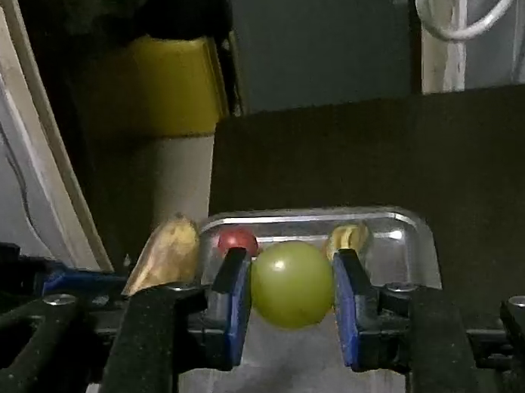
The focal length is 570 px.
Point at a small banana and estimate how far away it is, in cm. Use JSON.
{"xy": [170, 256], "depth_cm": 25.8}
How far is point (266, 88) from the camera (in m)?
1.35
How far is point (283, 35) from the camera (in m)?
1.28
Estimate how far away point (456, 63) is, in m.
0.93
